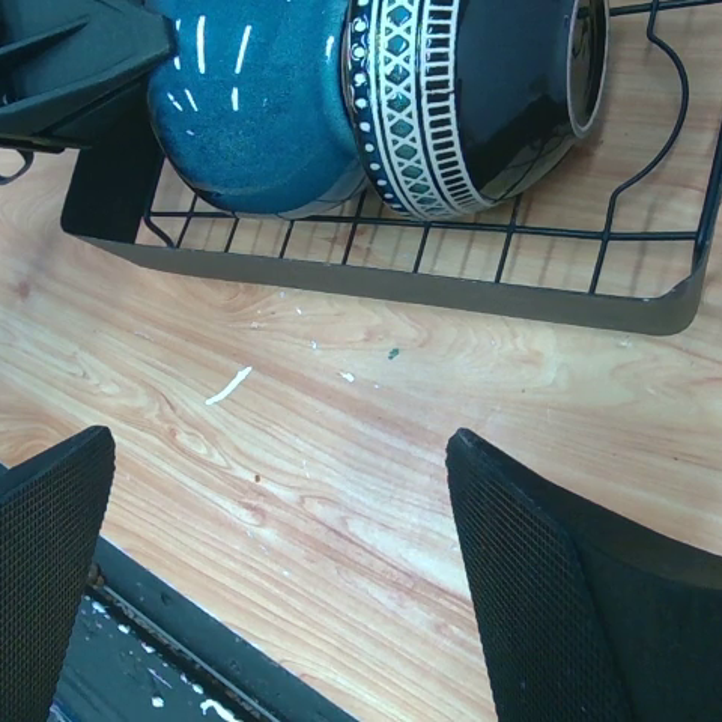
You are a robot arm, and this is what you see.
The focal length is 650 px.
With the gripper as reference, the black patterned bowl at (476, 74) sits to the right.
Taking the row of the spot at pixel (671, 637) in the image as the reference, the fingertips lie above it.
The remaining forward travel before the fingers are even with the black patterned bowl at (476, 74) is 10.9 centimetres.
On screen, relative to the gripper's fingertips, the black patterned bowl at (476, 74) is higher.
